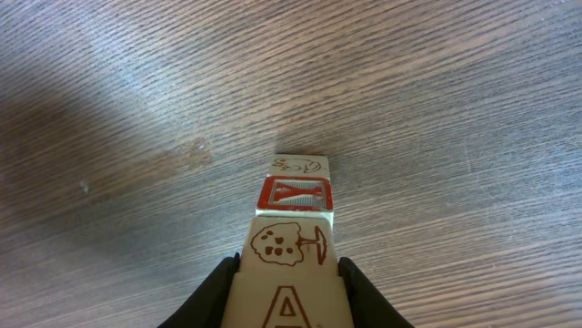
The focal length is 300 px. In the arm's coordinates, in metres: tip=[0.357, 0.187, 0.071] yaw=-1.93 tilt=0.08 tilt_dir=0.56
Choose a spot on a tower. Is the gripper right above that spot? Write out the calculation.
Tower: at (296, 193)
Where the gripper would land: (298, 171)
Error right in the picture ≈ 0.000 m
Error up in the picture ≈ 0.011 m (measured parallel to the ground, though from here the point appears below the landing spot)
Picture right, in the arm's axes = (cos(yaw), sin(yaw)) = (cos(-1.93), sin(-1.93)) = (-0.352, -0.936)
Picture up, in the arm's axes = (-sin(yaw), cos(yaw)) = (0.936, -0.352)
Move = error right × picture right + error up × picture up = 0.000 × (-0.352, -0.936) + 0.011 × (0.936, -0.352) = (0.010, -0.004) m
Goal = tip + move = (0.357, 0.187) + (0.010, -0.004) = (0.367, 0.183) m
Length of the move = √(0.010² + (-0.004)²) = 0.011 m
Lined up (within 0.02 m)? 0.011 < 0.02, so yes
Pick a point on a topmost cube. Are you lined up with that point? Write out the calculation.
Topmost cube: at (286, 305)
Where the gripper would land: (298, 171)
Error right in the picture ≈ 0.002 m
Error up in the picture ≈ 0.010 m (measured parallel to the ground, though from here the point appears below the landing spot)
Picture right, in the arm's axes = (cos(yaw), sin(yaw)) = (cos(-1.93), sin(-1.93)) = (-0.352, -0.936)
Picture up, in the arm's axes = (-sin(yaw), cos(yaw)) = (0.936, -0.352)
Move = error right × picture right + error up × picture up = 0.002 × (-0.352, -0.936) + 0.010 × (0.936, -0.352) = (0.009, -0.005) m
Goal = tip + move = (0.357, 0.187) + (0.009, -0.005) = (0.366, 0.182) m
Length of the move = √(0.009² + (-0.005)²) = 0.010 m
Lined up (within 0.02 m)? 0.010 < 0.02, so yes
